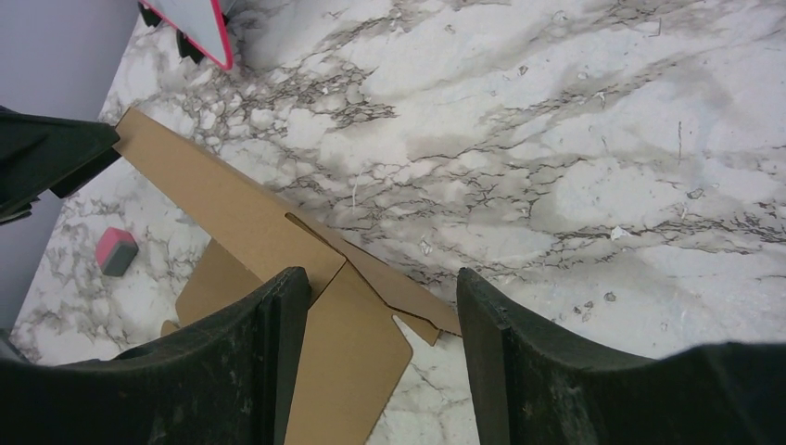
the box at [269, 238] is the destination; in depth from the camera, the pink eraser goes closer
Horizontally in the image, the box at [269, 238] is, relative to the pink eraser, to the right.
